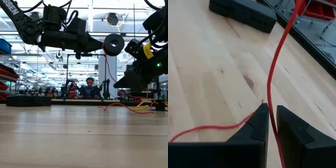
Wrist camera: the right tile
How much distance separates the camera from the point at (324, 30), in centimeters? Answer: Around 339.4 cm.
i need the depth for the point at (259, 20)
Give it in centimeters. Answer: Somewhere near 35.4 cm.
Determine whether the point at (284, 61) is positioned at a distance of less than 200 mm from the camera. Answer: no
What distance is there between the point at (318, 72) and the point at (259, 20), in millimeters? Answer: It comes to 183 mm.
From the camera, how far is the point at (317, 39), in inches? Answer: Looks like 112.6 in.
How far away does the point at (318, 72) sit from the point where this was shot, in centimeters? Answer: I'd say 33.6 cm.
